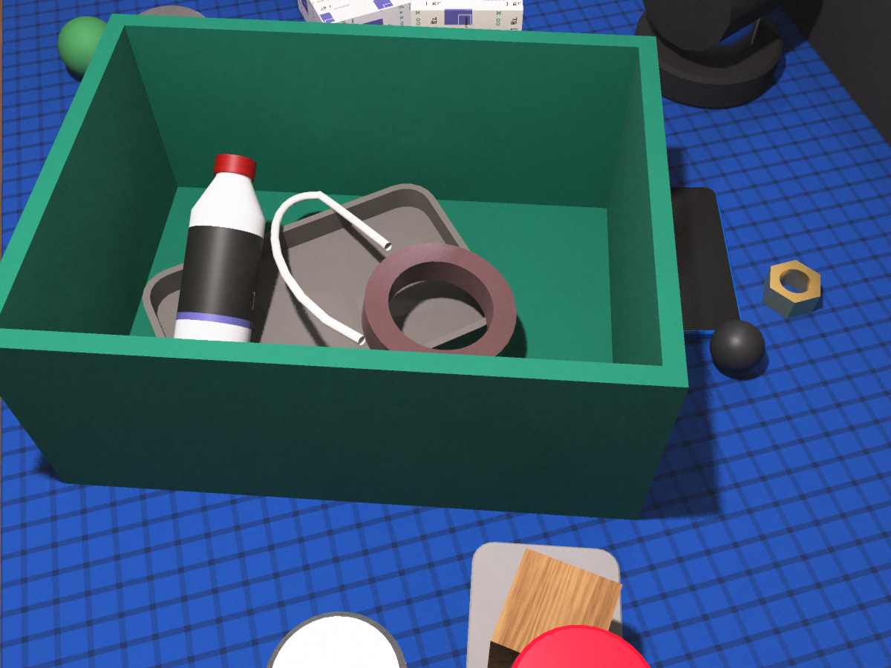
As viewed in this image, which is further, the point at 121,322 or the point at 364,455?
the point at 121,322

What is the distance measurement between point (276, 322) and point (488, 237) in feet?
0.63

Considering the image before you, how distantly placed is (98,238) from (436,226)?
26.2 centimetres

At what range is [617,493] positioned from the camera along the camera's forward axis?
2.017 ft

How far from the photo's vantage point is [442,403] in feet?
1.76

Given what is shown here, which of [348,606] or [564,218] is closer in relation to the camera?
[348,606]

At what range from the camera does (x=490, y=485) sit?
617mm

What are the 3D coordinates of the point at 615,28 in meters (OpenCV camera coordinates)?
(0.173, -0.310, 0.957)

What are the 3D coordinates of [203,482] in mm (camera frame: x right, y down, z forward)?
(-165, 101, 644)

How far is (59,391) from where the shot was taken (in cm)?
55.8

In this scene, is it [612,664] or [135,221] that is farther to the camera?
[135,221]

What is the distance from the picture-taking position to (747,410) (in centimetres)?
69.5

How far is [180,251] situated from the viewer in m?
0.78

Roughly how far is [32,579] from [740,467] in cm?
48.9

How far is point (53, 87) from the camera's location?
2.974 ft

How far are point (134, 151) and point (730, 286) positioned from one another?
0.48 meters

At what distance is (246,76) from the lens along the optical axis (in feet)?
2.36

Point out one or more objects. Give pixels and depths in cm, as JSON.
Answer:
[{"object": "nut", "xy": [796, 280], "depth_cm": 75.5}]
